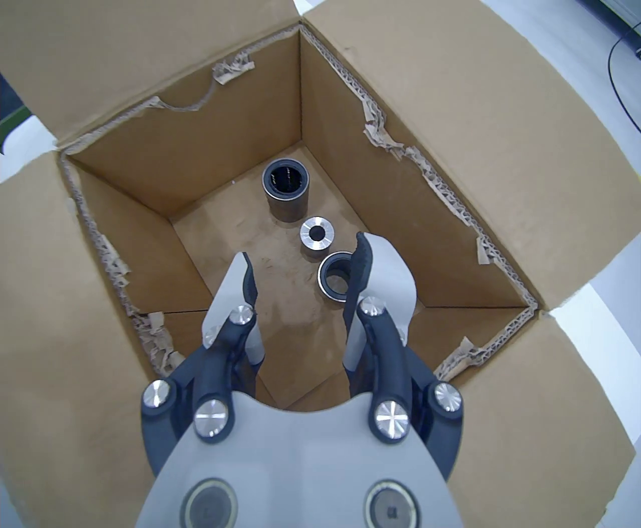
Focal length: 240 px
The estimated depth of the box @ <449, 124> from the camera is 165 millimeters.
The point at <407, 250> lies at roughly 260 millimeters from the camera.
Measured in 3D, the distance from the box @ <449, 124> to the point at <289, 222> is 208 millimeters.
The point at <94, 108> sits 169 millimeters from the camera.
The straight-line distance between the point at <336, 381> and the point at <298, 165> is 243 millimeters.
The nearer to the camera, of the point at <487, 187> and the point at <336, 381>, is the point at <487, 187>.
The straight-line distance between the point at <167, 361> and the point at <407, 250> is 238 millimeters.
